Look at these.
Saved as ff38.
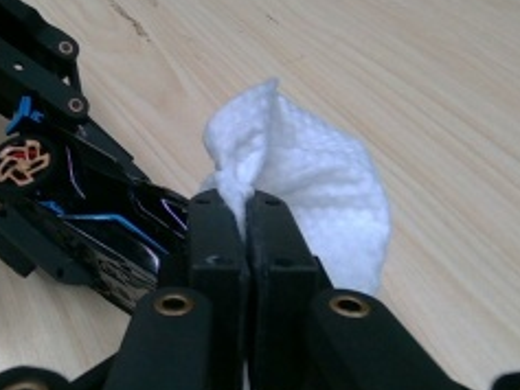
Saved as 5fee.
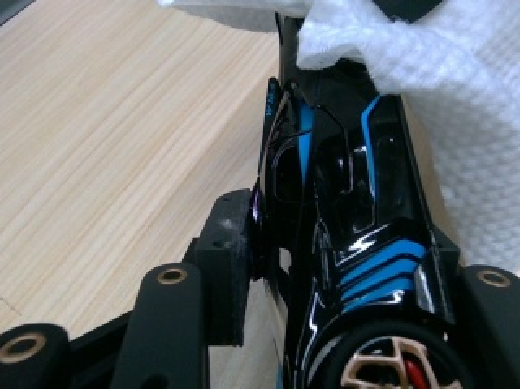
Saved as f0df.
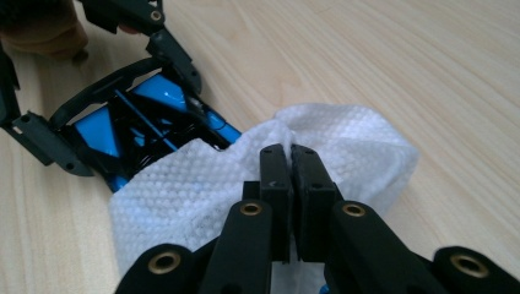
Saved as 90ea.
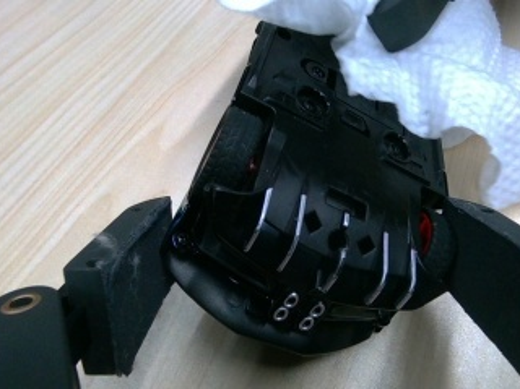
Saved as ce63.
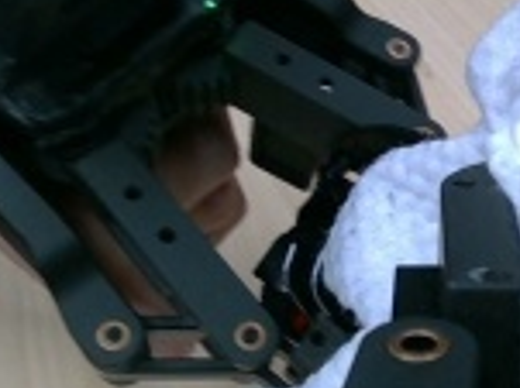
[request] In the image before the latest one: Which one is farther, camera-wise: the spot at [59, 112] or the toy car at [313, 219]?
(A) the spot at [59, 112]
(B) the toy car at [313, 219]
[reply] A
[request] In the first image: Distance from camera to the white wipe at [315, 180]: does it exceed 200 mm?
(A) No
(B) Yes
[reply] A
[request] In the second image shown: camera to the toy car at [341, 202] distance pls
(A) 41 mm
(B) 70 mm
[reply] B
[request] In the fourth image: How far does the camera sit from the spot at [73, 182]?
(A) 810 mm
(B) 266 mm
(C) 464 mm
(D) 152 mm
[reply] D
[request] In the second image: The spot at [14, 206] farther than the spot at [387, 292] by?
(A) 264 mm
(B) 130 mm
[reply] B
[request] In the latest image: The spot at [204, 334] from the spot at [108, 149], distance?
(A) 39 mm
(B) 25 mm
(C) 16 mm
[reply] A
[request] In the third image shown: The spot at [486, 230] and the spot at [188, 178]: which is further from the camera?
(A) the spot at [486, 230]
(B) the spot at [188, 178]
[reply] A
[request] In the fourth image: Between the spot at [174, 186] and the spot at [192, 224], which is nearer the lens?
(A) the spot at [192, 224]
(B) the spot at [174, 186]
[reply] A
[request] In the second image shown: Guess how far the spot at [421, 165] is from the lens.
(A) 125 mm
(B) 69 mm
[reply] B
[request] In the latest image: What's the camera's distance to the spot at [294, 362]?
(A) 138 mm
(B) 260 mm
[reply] A
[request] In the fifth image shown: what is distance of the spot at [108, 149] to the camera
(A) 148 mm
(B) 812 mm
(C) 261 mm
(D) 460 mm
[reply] A
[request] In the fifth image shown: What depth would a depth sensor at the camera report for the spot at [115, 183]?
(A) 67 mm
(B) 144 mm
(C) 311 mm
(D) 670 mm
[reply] B
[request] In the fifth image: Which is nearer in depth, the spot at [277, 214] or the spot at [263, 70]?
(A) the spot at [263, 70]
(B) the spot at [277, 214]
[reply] A
